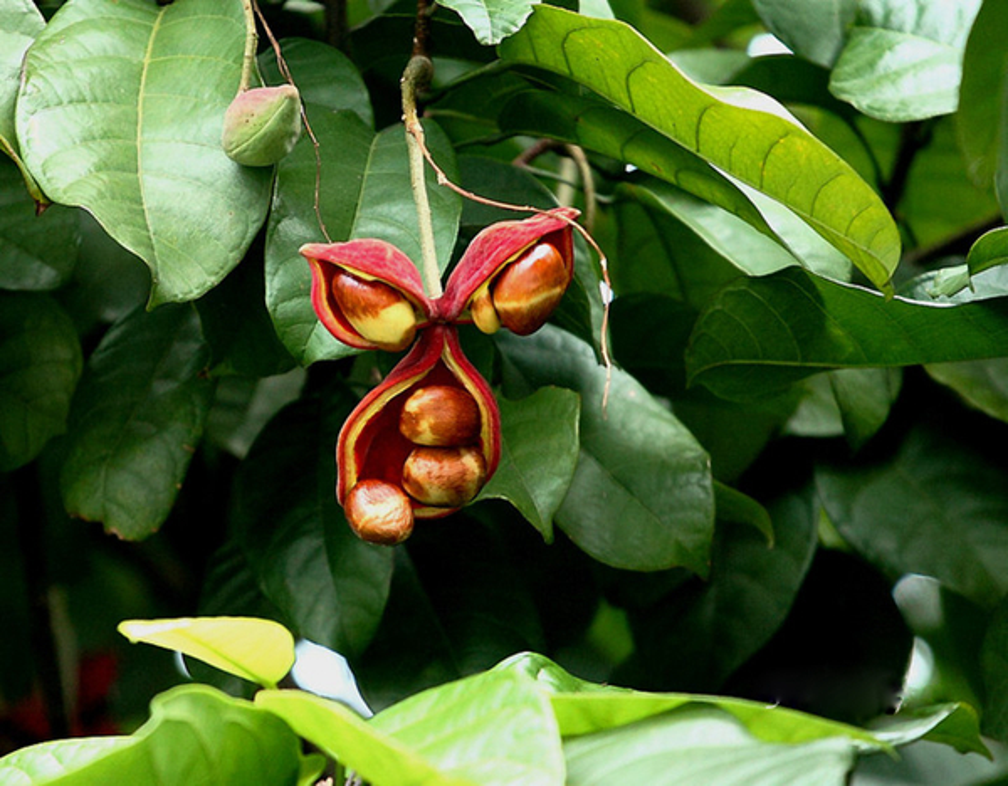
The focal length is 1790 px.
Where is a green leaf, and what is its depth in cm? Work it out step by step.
Position in the image: (309, 531)
Edges: (279, 413), (346, 655)
Apparent span = √((346 - 279)² + (655 - 413)²) = 251 px
Real span ≈ 8.8 cm
Depth = focal length · real span / apparent span = 1790 · 8.8 / 251 = 62.8 cm
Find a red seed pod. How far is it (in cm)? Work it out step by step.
Position in the image: (385, 417)
Edges: (345, 504), (467, 360)
Apparent span = √((467 - 345)² + (504 - 360)²) = 189 px
Real span ≈ 5.2 cm
Depth = focal length · real span / apparent span = 1790 · 5.2 / 189 = 49.2 cm
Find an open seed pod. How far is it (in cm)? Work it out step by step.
Position in the image: (419, 440)
Edges: (365, 539), (464, 355)
Apparent span = √((464 - 365)² + (539 - 355)²) = 209 px
Real span ≈ 5.7 cm
Depth = focal length · real span / apparent span = 1790 · 5.7 / 209 = 48.8 cm
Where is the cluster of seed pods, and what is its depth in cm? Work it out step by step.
Position in the image: (435, 377)
Edges: (365, 538), (499, 222)
Apparent span = √((499 - 365)² + (538 - 222)²) = 343 px
Real span ≈ 9.4 cm
Depth = focal length · real span / apparent span = 1790 · 9.4 / 343 = 49.1 cm
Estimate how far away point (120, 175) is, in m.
0.52
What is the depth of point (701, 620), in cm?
67.8
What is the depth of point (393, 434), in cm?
50.6
